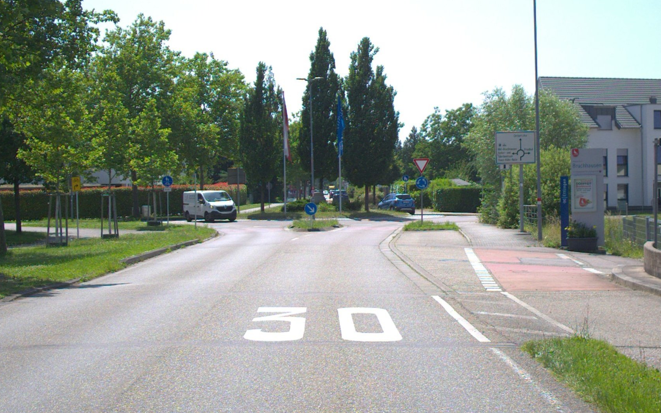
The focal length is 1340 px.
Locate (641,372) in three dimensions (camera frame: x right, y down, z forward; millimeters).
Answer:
(2515, 1335, 10863)

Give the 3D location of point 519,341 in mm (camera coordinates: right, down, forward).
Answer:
(1923, 1364, 13671)

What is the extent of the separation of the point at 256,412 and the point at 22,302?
11.2m

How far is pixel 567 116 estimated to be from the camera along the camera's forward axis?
2577 inches

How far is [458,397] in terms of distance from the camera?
32.5ft

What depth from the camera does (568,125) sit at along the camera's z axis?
65.6 meters

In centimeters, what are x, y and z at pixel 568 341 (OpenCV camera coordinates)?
(225, 127, 1269)

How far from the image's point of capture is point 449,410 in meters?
9.20

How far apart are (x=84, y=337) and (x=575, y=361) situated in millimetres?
5299

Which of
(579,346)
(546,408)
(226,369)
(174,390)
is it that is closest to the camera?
(546,408)

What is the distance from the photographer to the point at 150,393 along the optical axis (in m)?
9.85

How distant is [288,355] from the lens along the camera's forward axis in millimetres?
12243

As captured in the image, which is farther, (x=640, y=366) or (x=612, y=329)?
(x=612, y=329)

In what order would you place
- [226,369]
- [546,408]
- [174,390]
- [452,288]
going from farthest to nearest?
[452,288] → [226,369] → [174,390] → [546,408]

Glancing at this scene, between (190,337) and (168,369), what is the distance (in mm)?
2584

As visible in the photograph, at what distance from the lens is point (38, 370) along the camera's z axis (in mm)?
11389

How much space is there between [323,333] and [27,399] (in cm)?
497

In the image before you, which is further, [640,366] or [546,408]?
[640,366]

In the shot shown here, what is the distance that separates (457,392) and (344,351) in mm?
2553

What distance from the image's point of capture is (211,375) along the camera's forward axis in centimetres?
1093

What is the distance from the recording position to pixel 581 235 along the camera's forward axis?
4197 cm

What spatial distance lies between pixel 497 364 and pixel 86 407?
400 centimetres

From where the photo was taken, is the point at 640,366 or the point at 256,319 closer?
the point at 640,366
